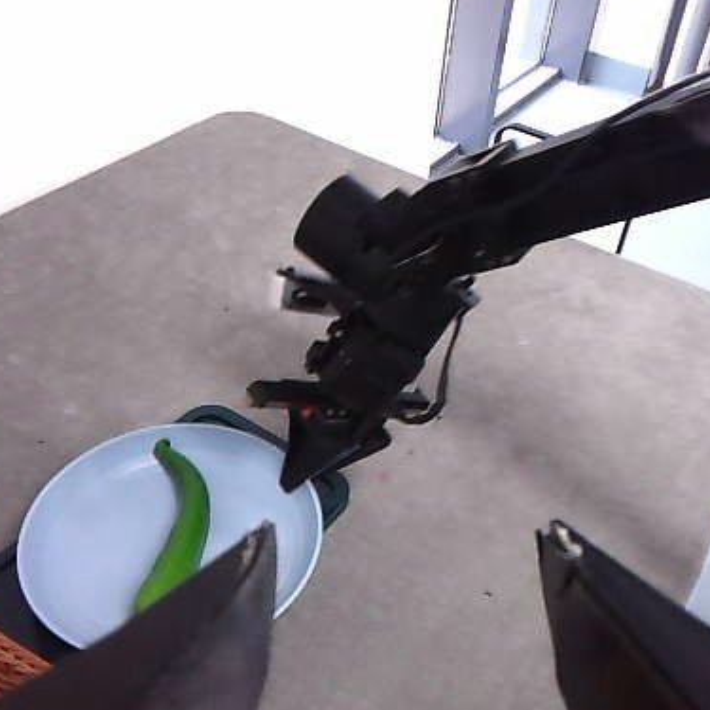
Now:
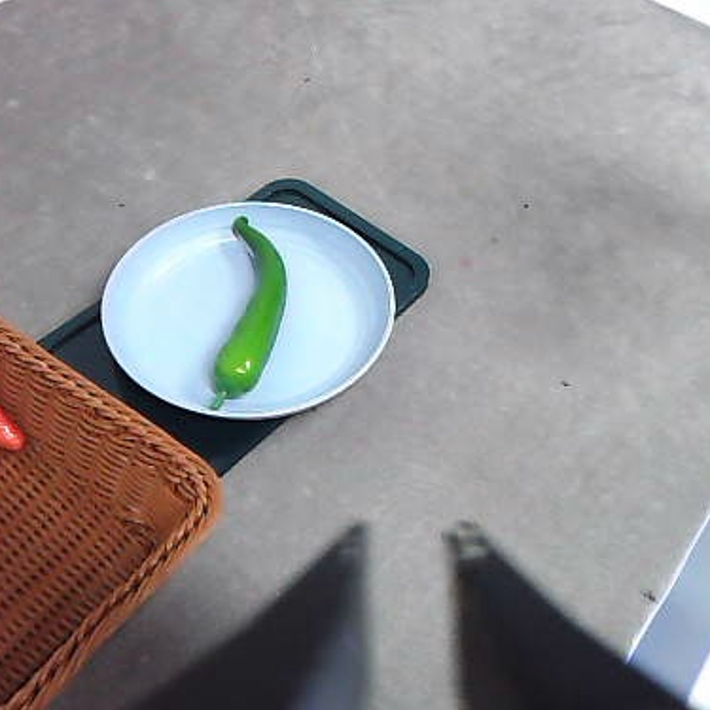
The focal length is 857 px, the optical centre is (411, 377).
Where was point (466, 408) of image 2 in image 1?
[392, 626]
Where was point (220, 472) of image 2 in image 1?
out of view
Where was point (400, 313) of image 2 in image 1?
[323, 532]
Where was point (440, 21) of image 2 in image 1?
hidden
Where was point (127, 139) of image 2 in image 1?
[49, 375]
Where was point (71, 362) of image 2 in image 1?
out of view
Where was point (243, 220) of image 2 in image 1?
[165, 443]
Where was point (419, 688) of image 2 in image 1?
out of view
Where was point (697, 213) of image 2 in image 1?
[598, 415]
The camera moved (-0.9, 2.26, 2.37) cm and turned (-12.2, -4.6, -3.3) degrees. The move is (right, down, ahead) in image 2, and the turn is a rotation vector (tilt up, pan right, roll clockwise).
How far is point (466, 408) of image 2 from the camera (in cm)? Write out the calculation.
In image 1: (392, 626)
Lens distortion: small
Corrected for the turn = (392, 626) rotated by (12.2, 4.6, 3.3) degrees = (452, 438)
Disparity in y = 438 − 408 = 30 px
Pixels from centre = 438 − 377 = 61 px
Depth = (focal length × move down − pixels from centre × move ahead) ÷ disparity = (857 × 2.26 − 61 × 2.37) ÷ 30 = (1936.82 − 144.57) ÷ 30 = 1792.25 ÷ 30 = 59.7 cm
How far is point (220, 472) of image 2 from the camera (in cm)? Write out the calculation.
In image 1: out of view, so can't triangulate
Estimated depth ≈ 54.6 cm
